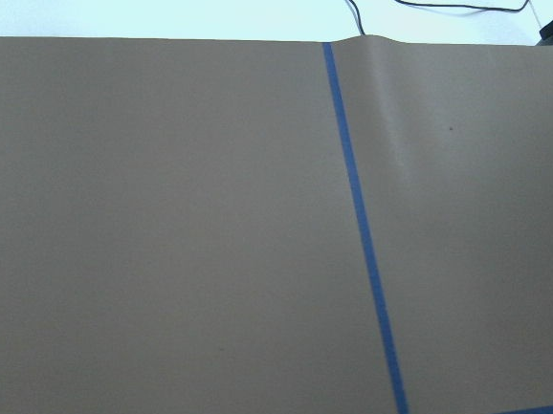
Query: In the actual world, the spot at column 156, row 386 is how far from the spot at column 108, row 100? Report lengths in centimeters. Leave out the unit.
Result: 29
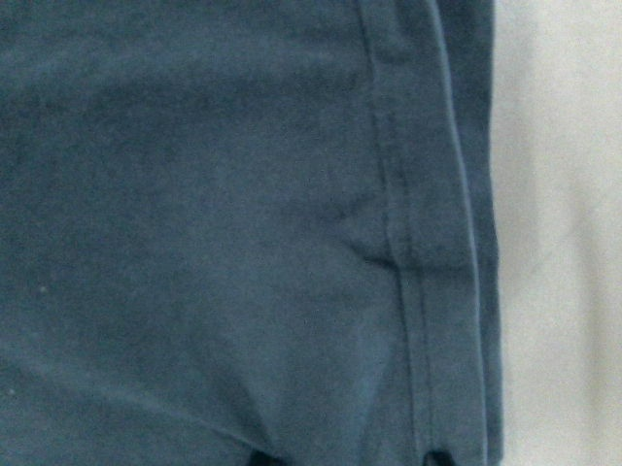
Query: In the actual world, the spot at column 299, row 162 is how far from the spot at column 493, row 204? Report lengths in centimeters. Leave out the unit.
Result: 6
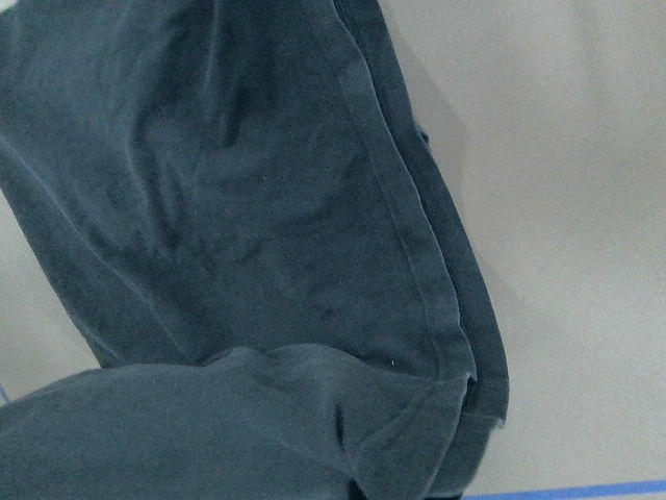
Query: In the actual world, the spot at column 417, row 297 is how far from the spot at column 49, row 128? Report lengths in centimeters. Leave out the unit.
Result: 31
